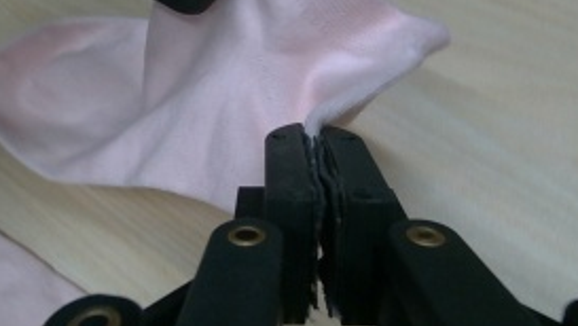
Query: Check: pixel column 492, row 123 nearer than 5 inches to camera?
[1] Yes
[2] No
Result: [2]
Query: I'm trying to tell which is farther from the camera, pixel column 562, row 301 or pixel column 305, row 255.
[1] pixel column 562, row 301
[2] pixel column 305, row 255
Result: [1]
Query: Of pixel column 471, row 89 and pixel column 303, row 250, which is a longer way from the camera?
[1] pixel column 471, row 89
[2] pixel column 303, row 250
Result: [1]
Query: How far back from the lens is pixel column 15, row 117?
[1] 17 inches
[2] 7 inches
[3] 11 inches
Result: [2]
